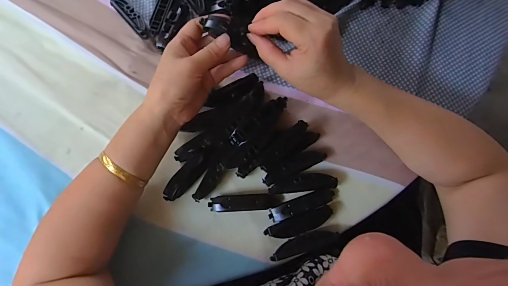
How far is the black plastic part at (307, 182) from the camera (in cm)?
36.9
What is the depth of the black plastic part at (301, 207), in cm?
36.0
